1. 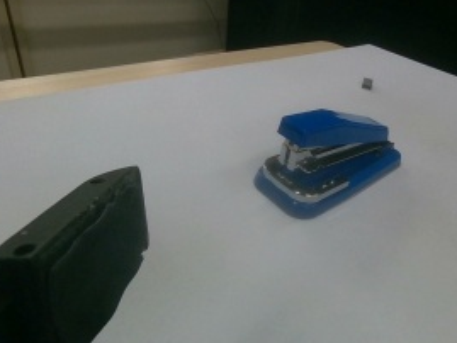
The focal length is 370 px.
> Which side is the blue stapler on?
right
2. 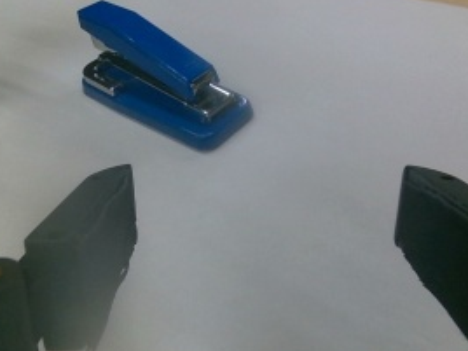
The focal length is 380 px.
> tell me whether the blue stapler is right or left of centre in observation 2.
left
